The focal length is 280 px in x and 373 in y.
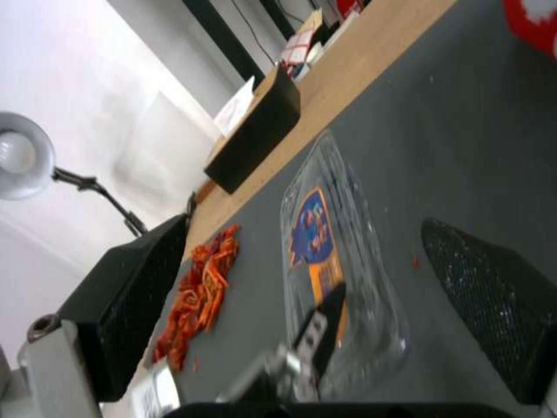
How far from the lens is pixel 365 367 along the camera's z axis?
23.3 cm

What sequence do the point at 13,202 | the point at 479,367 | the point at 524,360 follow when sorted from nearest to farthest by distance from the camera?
the point at 524,360 → the point at 479,367 → the point at 13,202

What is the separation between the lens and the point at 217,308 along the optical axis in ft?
1.477

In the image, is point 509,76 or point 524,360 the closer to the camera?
point 524,360

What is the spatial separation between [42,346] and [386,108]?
15.10 inches

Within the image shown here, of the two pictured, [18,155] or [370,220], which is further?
[18,155]

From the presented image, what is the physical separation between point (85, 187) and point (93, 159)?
13.7 centimetres

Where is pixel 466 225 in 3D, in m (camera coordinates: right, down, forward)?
(0.147, 0.006, 0.223)

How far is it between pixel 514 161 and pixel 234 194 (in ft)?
1.729

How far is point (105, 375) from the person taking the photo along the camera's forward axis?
2.75 inches

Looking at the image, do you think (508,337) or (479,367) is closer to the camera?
(508,337)

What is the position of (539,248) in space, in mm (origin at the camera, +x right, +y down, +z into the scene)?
(167, 16, 182)

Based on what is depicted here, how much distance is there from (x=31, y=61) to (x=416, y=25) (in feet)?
2.868

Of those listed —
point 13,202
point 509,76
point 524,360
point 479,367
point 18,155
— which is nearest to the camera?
point 524,360

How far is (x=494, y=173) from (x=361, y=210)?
12.5 centimetres

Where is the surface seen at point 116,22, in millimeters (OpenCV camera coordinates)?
(-374, -330, 635)

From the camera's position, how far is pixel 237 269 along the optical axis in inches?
18.72

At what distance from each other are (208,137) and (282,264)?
0.458 metres

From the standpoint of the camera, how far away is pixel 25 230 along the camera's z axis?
3.474ft

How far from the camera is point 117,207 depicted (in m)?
0.819

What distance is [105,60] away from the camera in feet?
2.246

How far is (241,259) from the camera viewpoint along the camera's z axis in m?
0.480

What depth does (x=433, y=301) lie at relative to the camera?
0.708 ft
